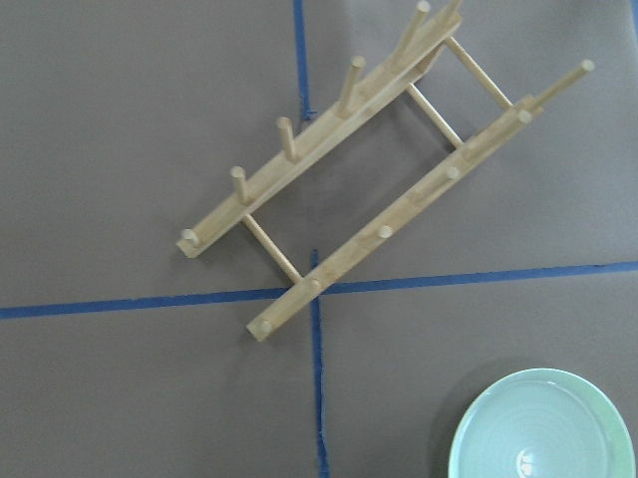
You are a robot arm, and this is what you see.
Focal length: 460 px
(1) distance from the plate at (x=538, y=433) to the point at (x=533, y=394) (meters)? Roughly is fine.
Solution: ~0.04 meters.
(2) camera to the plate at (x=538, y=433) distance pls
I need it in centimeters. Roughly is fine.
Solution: ~45 centimeters.
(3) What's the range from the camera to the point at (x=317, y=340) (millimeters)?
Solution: ~440 millimeters.
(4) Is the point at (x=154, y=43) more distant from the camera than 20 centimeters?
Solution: Yes.
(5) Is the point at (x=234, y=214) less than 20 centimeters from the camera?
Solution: No.
